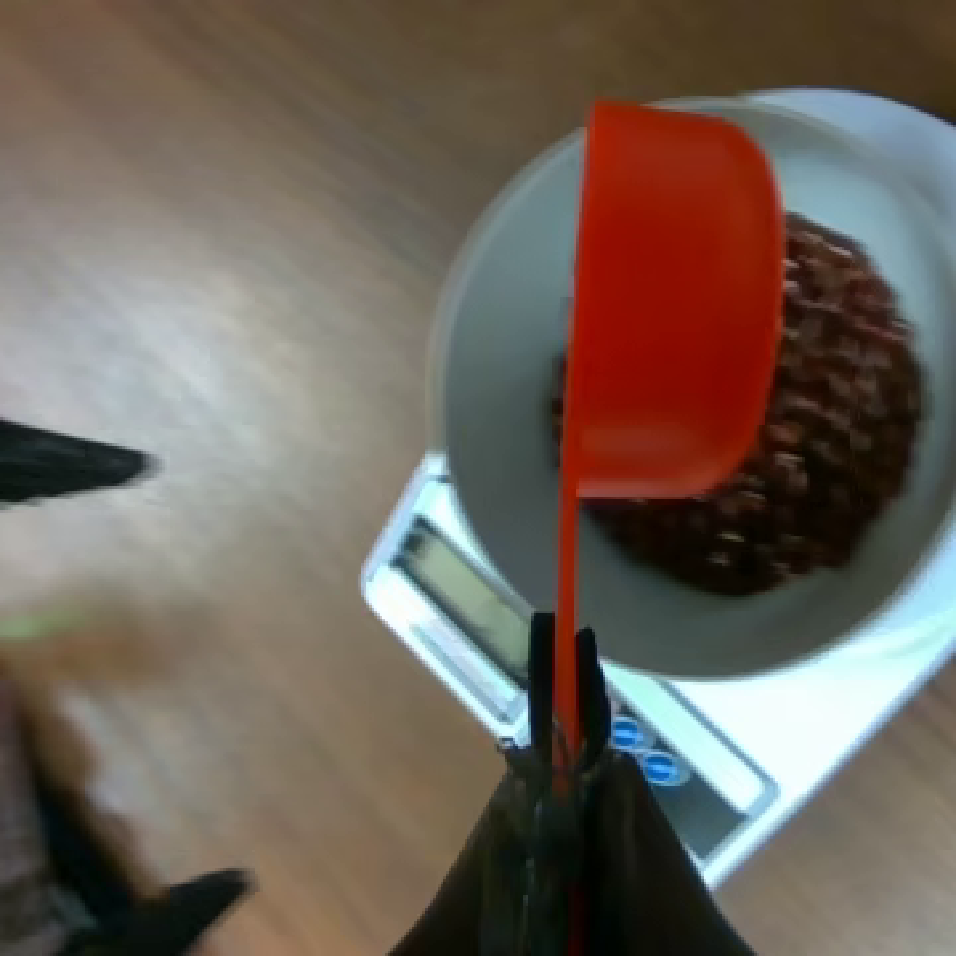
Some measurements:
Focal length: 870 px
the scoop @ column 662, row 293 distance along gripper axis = 1.4cm
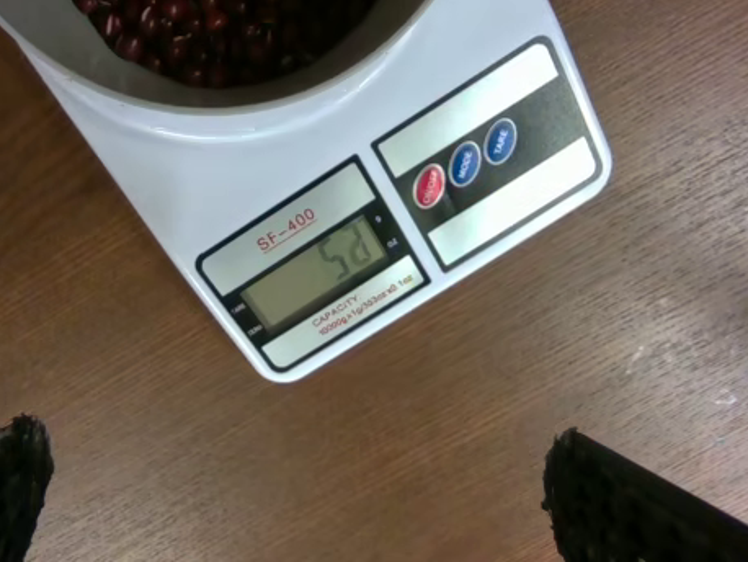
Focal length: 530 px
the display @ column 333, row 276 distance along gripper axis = 10.3cm
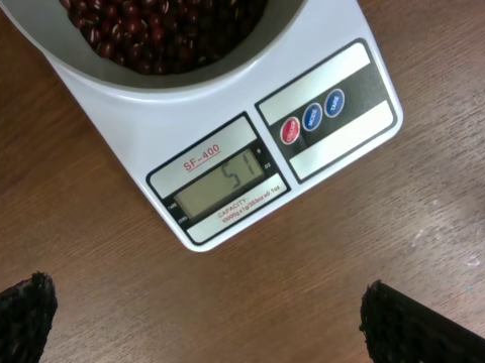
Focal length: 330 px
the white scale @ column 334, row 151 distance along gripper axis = 11.1cm
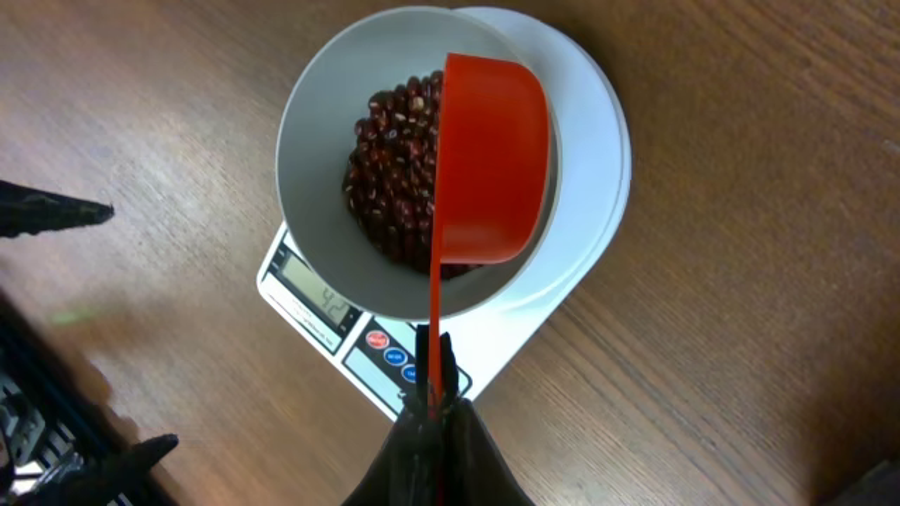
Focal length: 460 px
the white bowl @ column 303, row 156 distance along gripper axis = 13.3cm
